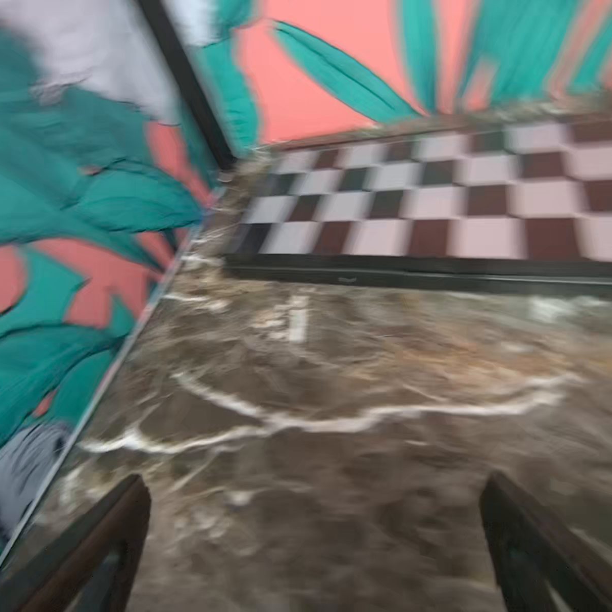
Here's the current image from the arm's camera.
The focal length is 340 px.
Input: Along the approach axis only, how far from the fingertips to the black-and-white chessboard seen at (x=458, y=200)?
Output: Roughly 6.6 in ahead of the tips.
Input: How much should the claw move across and up or down to aim at the black-and-white chessboard seen at (x=458, y=200)?
Output: Jog 3.8 in to the right and 1.5 in up.
